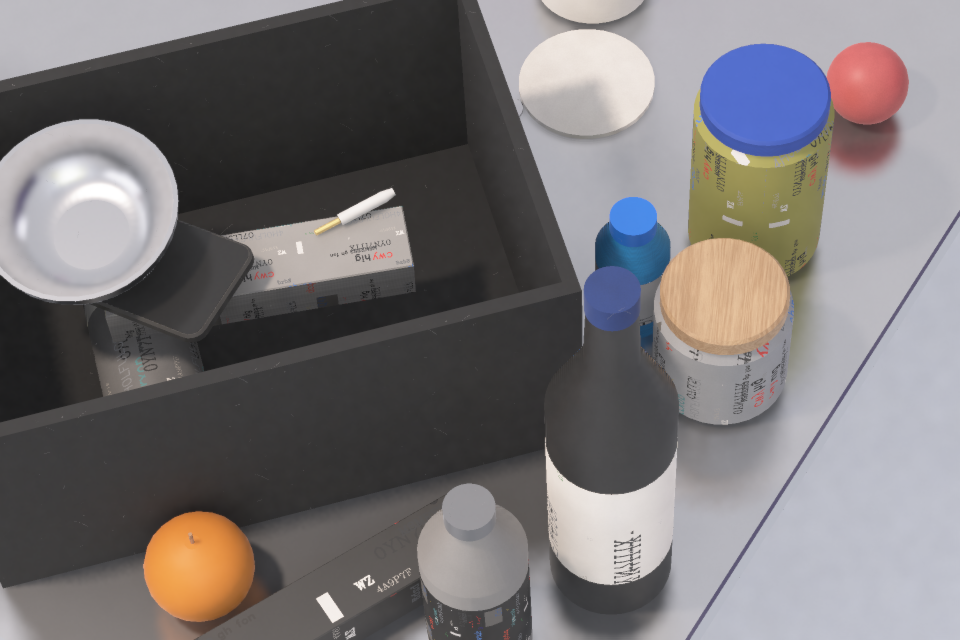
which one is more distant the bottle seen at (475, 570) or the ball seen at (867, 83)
The ball
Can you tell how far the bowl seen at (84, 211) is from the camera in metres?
About 1.57 m
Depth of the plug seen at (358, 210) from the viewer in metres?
About 1.58 m
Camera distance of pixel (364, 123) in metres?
About 1.69 m
